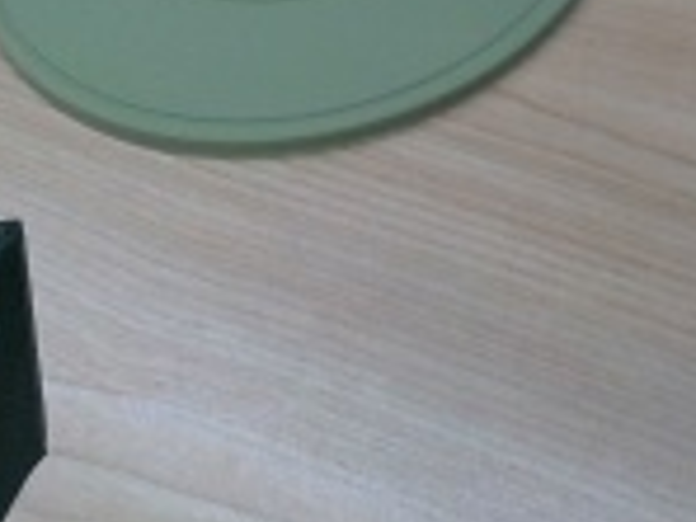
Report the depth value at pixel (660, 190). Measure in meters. That's 0.197 m.
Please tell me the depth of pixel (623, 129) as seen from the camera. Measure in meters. It's about 0.205 m away.
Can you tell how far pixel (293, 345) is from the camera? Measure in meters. 0.193 m, roughly.
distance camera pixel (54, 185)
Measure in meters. Maybe 0.219 m.
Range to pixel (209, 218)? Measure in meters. About 0.209 m from the camera.
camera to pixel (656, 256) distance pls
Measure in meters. It's about 0.191 m away.
